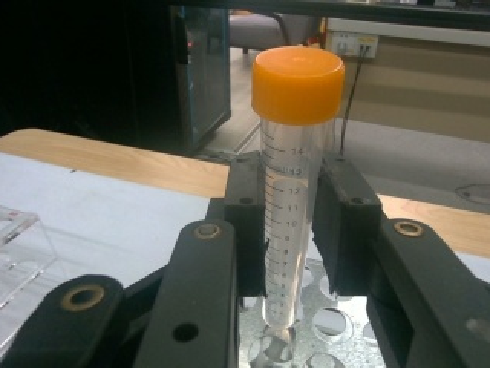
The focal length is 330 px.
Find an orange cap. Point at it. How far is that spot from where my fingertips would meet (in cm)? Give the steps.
Where the fingertips would meet: pixel (290, 203), depth ≈ 11.2 cm
Orange cap: pixel (297, 77), depth ≈ 6.2 cm
Forward = object depth − fingertip depth = 6.2 − 11.2 = -5.0 cm
Right of the fingertips ≈ -0.3 cm
Down from the fingertips ≈ -2.6 cm
Total distance = √(forward² + right² + down²) = √((-5.0)² + (-0.3)² + (-2.6)²) = 5.6 cm
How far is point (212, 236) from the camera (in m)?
0.069
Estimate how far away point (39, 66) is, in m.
1.248
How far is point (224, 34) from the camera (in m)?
1.743
